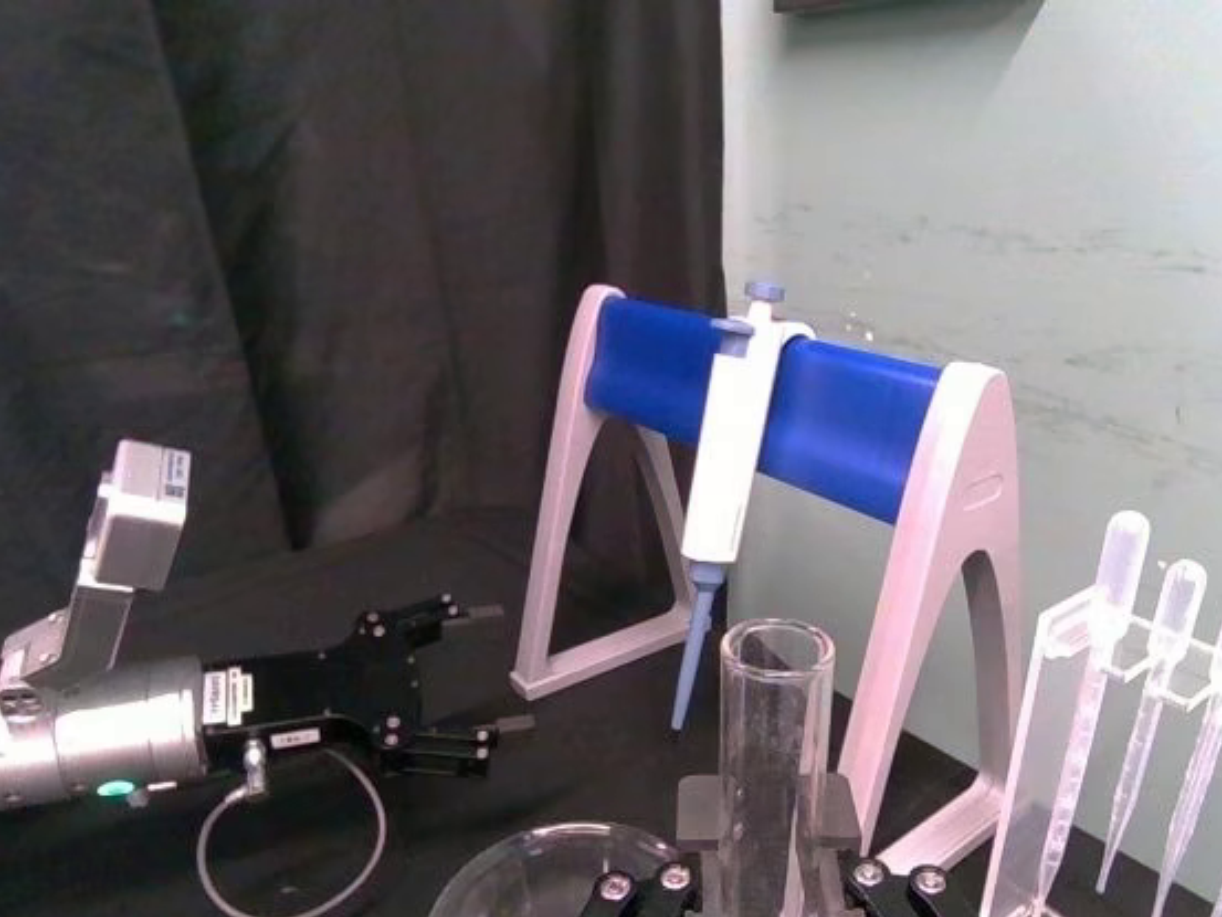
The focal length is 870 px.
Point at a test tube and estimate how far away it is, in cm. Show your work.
Location: (774, 904)
Endpoints: (721, 799), (823, 800)
Size in the image = √((823 − 721)² + (800 − 799)²) = 102 px
Real size ≈ 1.7 cm
Distance from the camera = focal length × real size ÷ size in the image = 870 × 1.7 ÷ 102 = 14.5 cm
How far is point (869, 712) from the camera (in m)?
0.38
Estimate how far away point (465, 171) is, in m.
0.78
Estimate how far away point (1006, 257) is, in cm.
73.9
